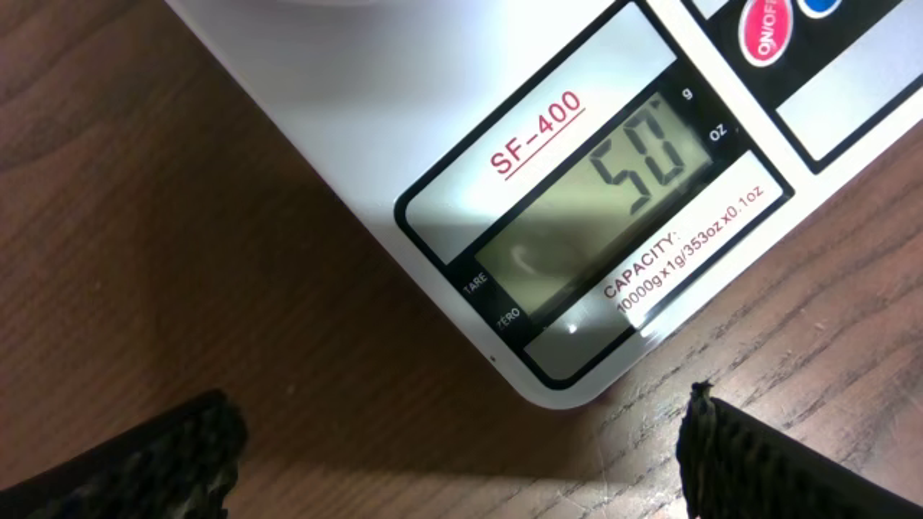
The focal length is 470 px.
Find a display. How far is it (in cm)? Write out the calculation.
Location: (620, 186)
Edge pixels: (506, 289), (687, 125)
Apparent span = √((687 - 506)² + (289 - 125)²) = 244 px
Real span ≈ 5.1 cm
Depth = focal length · real span / apparent span = 470 · 5.1 / 244 = 9.8 cm
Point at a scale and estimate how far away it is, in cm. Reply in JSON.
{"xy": [574, 150], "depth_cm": 9.8}
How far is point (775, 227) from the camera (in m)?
0.101
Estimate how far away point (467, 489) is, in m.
0.123
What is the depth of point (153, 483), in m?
0.071
